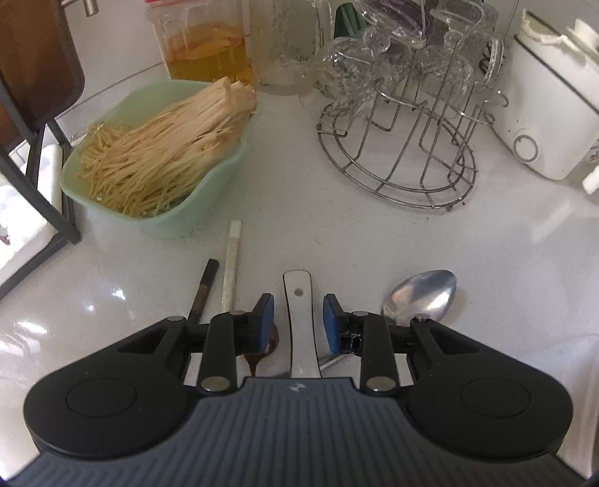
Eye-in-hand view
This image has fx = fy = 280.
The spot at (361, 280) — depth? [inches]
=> 7.6 in
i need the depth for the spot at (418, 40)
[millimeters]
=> 154 mm
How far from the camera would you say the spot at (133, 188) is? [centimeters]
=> 16.8 cm
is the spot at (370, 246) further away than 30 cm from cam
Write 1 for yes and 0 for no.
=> 0
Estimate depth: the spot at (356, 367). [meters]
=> 0.164 m
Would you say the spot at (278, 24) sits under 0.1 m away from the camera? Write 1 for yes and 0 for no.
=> 0
